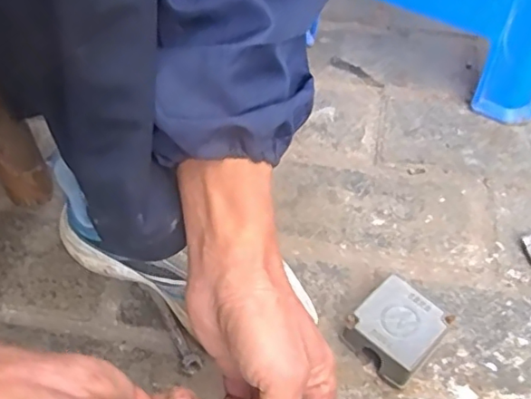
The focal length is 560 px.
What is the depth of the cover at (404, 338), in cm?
49.9
